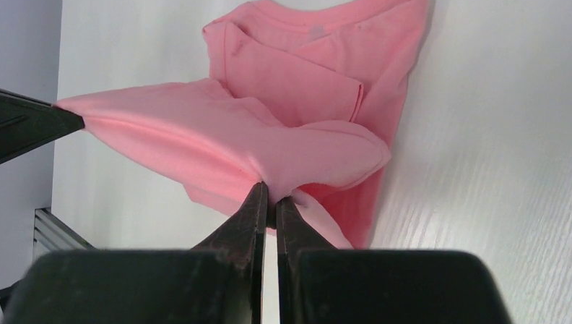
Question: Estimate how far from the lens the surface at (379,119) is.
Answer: Its depth is about 27.9 cm.

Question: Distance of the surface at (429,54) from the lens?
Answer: Its depth is about 25.9 cm.

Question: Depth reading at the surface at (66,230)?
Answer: Depth: 62.8 cm.

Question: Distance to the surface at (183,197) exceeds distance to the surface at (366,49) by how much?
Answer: Approximately 14.2 cm.

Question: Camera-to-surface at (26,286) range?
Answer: Roughly 3.2 cm from the viewpoint.

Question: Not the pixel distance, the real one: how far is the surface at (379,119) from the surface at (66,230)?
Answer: It's about 66.4 cm.

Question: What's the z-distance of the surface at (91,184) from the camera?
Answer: The depth is 56.2 cm.

